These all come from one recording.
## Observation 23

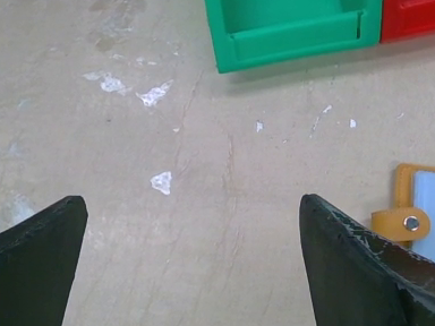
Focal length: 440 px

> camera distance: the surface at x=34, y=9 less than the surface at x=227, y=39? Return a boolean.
False
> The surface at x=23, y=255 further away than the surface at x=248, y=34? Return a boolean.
False
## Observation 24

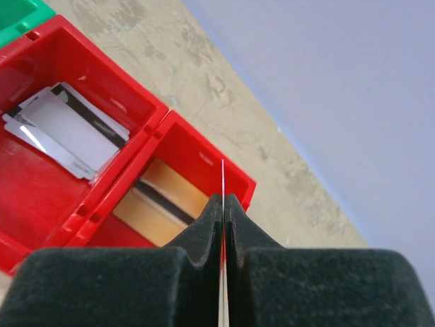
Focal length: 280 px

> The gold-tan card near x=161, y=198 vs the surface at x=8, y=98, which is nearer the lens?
The surface at x=8, y=98
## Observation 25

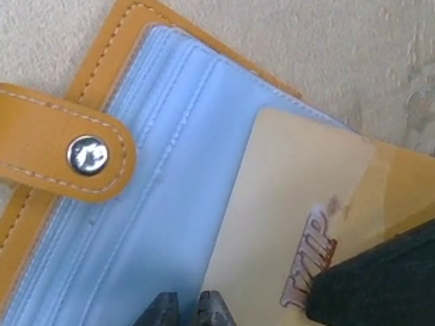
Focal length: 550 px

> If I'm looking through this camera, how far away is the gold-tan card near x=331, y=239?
15.2 centimetres
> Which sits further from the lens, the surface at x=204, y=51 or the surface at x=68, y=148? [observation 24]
The surface at x=204, y=51
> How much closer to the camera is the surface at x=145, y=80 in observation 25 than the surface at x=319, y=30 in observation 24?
21.7 centimetres
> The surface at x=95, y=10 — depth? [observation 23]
36.6 centimetres
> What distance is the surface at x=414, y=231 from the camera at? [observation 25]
13.5 centimetres
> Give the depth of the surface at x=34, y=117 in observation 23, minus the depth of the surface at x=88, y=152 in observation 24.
7.2 centimetres
